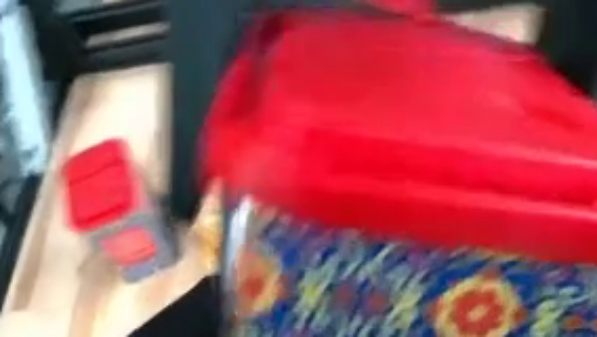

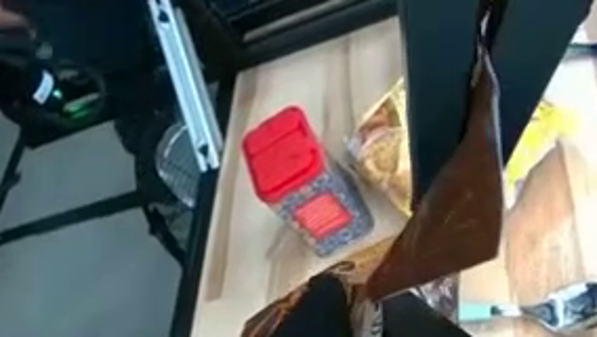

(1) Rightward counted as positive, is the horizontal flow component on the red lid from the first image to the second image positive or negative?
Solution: positive
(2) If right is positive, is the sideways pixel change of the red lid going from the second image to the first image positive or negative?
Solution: negative
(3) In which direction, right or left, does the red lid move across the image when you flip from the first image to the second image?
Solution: right
